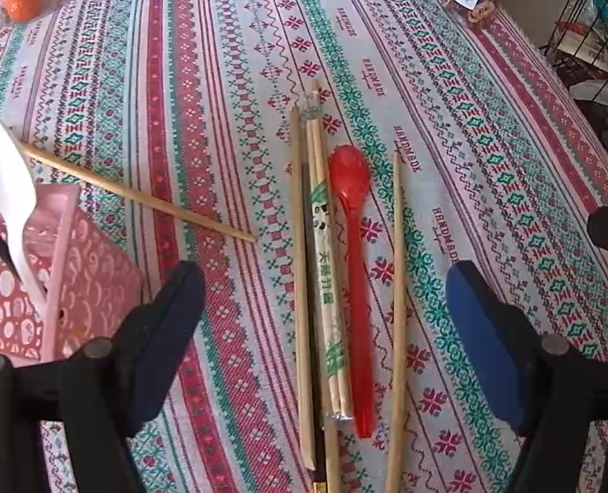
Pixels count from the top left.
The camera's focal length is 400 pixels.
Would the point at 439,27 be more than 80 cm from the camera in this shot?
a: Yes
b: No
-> b
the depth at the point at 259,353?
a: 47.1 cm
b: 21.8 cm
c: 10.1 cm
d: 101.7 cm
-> b
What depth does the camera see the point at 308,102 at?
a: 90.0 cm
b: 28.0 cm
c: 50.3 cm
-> b
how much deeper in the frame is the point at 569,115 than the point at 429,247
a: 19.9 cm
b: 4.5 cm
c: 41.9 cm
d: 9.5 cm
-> b
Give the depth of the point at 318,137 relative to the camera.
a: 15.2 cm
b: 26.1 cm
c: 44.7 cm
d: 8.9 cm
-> b
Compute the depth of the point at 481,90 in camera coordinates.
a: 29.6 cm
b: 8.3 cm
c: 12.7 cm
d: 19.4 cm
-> a
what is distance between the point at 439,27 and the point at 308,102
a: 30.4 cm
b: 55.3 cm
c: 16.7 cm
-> c
